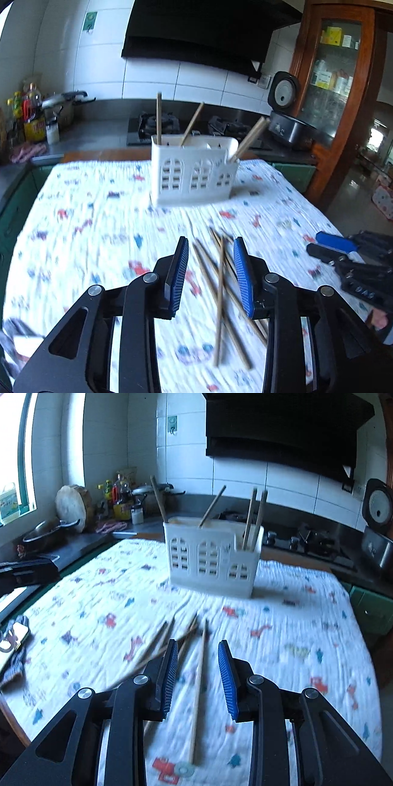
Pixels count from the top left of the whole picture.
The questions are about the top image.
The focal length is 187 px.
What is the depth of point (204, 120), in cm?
118.1
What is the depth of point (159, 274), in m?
0.079
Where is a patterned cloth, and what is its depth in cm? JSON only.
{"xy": [94, 212], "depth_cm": 34.0}
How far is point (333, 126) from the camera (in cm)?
100.3
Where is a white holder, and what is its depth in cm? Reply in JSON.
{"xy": [194, 169], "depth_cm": 37.0}
